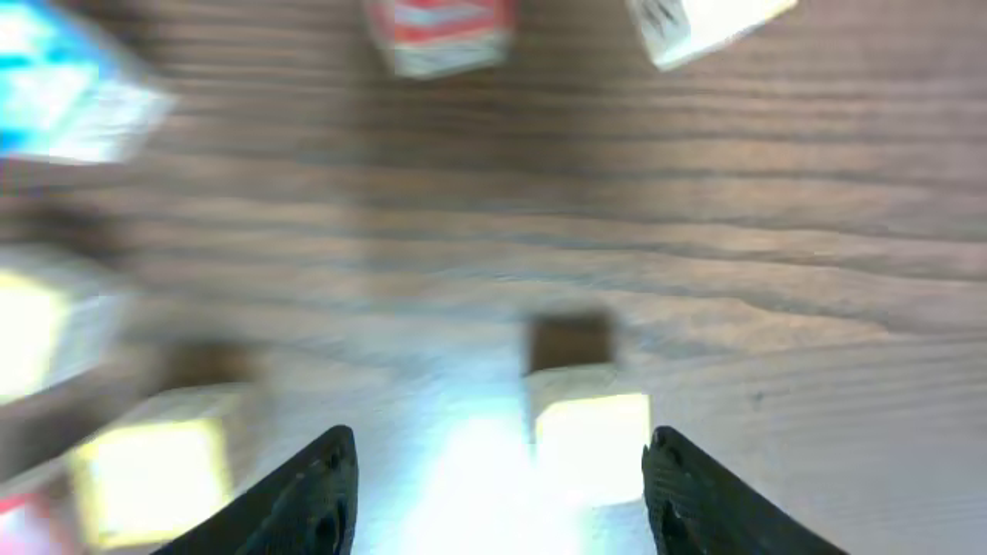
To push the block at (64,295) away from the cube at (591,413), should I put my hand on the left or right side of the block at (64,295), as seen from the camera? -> Right.
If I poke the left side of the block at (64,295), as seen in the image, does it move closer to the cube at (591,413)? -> Yes.
